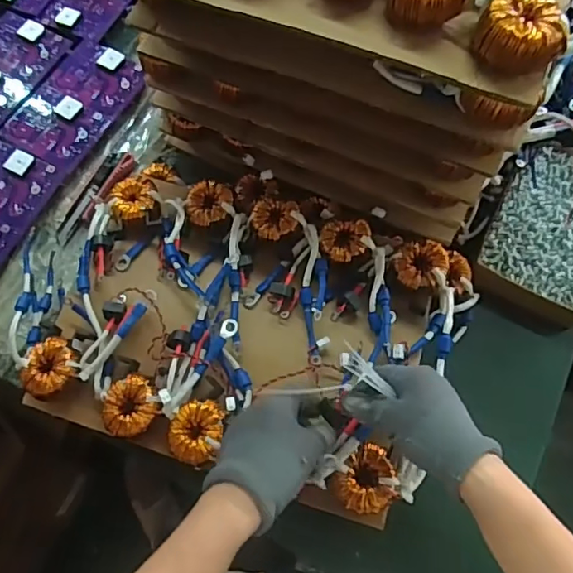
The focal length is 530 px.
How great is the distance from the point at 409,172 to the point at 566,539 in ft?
1.14

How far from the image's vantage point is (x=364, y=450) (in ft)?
1.70

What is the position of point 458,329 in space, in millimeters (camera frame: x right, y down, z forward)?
(201, 50, 643)

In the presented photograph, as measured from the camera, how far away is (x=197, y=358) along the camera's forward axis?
559 mm

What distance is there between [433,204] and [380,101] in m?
0.15

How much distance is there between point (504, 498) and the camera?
1.267ft

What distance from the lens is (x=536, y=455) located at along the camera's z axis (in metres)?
0.62

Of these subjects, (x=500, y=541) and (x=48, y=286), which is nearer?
(x=500, y=541)

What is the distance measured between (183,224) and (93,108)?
0.25 meters

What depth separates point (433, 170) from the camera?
547 millimetres

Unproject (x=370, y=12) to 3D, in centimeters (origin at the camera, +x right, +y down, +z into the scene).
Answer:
(7.1, -23.4, 45.0)

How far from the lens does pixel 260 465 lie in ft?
1.37

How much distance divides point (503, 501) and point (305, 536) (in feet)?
0.93

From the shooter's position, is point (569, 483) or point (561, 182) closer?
point (561, 182)

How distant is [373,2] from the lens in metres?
0.45

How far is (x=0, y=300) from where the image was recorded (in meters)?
0.65

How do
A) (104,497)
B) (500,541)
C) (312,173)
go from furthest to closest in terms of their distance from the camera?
(104,497)
(312,173)
(500,541)

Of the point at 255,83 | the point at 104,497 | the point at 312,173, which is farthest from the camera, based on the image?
the point at 104,497

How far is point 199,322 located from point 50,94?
1.385 feet

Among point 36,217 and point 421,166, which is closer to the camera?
point 421,166

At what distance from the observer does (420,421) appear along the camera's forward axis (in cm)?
42.4

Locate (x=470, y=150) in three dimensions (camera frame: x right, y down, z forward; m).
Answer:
(0.174, -0.130, 0.514)

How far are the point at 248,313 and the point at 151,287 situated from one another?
0.12 m
